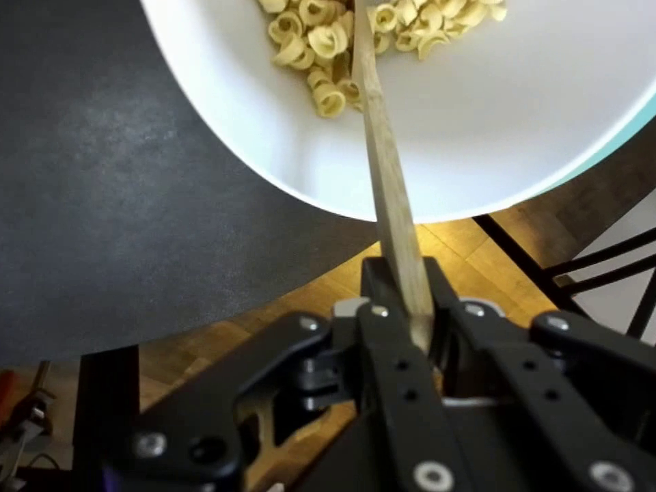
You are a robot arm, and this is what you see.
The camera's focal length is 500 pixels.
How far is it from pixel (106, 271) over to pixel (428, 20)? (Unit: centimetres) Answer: 33.4 centimetres
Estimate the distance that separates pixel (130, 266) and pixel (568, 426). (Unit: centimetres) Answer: 42.3 centimetres
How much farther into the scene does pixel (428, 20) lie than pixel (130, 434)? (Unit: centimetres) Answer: 19.3 centimetres
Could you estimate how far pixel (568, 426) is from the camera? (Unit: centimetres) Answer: 8.3 centimetres
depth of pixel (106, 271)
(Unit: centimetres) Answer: 44.1 centimetres
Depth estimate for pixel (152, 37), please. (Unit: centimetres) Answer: 35.0 centimetres
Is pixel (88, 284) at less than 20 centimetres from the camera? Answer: no
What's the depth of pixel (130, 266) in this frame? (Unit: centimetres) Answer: 44.6 centimetres
